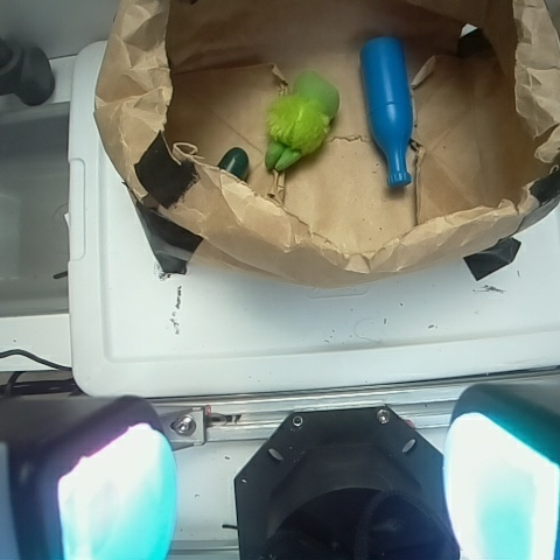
Which horizontal direction in the image must a gripper holding the plush go to deliver it to the bottle located at <387, 100>, left or right? -> Right
Which side of the bottle located at <387, 100>, right or left from the camera's view, is nearer to the plush for a hand to reach in? -> Left
